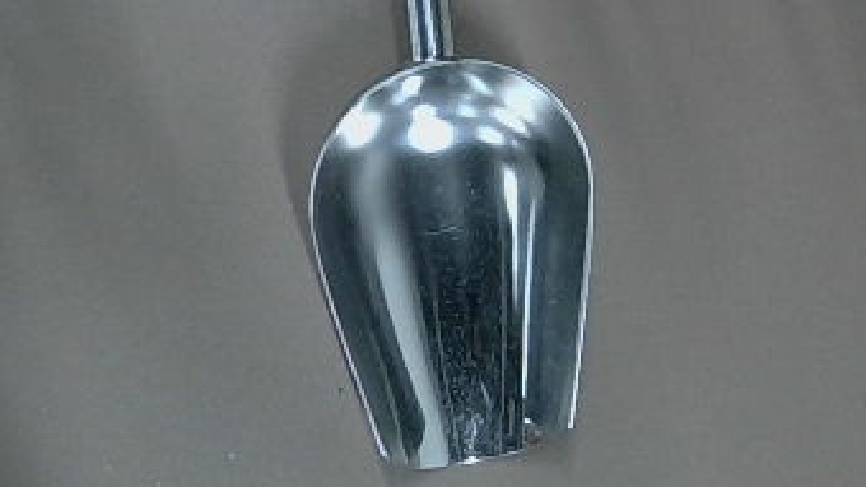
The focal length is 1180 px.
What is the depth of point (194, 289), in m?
0.42
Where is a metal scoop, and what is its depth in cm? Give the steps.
Location: (452, 179)
Edges: (342, 118), (571, 118)
Apparent span = 571 - 342 = 229 px
Real span ≈ 7.6 cm
Distance from the camera = focal length · real span / apparent span = 1180 · 7.6 / 229 = 39.2 cm
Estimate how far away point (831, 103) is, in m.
0.45
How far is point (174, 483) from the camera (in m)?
0.42
